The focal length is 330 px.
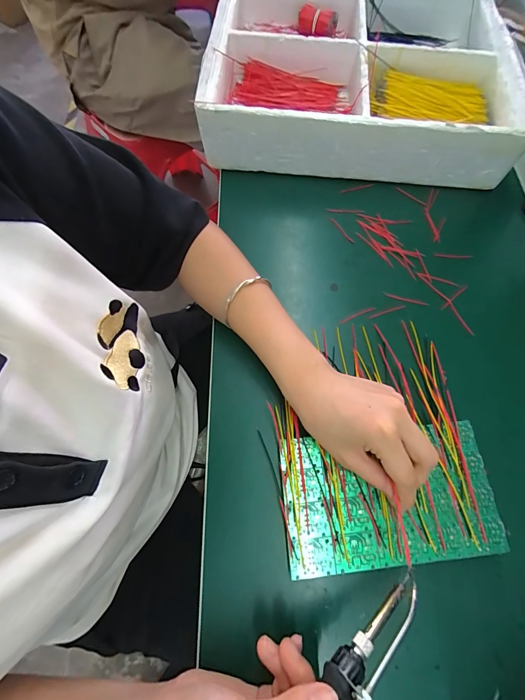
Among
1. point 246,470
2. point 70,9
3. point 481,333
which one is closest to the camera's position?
point 246,470

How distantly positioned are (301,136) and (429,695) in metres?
0.515

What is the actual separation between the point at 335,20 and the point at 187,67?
33.8cm

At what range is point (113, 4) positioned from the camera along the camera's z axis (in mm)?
670

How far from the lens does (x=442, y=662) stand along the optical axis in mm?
245

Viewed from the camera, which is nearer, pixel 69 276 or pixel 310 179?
pixel 69 276

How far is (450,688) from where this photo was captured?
23.9 centimetres

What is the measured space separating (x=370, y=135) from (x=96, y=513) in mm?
428

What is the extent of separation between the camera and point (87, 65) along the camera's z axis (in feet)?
2.305

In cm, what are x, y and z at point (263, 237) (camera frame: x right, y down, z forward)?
(0.5, -14.1, 40.2)

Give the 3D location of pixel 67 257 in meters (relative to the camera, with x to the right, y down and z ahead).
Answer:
(-0.121, -0.060, 0.214)

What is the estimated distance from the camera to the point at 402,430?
23.2cm

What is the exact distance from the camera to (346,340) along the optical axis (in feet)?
1.095

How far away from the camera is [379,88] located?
405 mm

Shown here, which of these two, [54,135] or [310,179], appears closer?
[54,135]

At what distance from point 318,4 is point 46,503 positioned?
69.7cm

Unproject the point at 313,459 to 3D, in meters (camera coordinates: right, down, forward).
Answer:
(0.046, 0.093, 0.282)

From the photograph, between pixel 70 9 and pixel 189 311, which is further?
pixel 70 9

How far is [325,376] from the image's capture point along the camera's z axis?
0.268 meters

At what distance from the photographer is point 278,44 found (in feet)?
1.326

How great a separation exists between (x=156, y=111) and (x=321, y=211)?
61.0 cm

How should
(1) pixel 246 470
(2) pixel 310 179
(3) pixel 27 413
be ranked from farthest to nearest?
1. (2) pixel 310 179
2. (1) pixel 246 470
3. (3) pixel 27 413

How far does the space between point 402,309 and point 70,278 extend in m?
0.300
